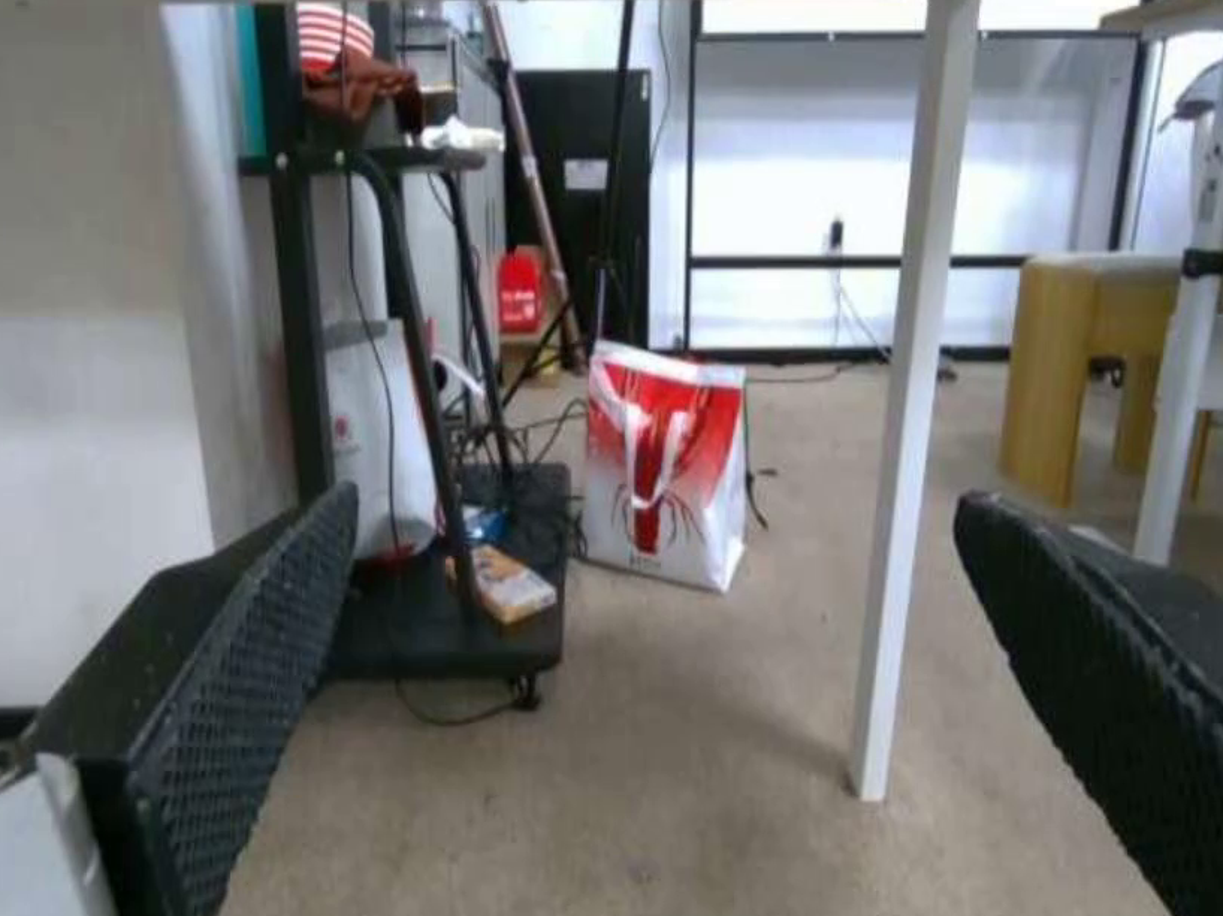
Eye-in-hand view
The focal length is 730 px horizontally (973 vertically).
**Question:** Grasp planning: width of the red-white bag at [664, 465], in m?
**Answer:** 0.305

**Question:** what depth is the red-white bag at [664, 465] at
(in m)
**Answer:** 1.321

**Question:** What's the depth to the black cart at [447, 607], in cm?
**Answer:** 112.7

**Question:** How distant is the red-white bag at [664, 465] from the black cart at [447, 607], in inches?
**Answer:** 17.2

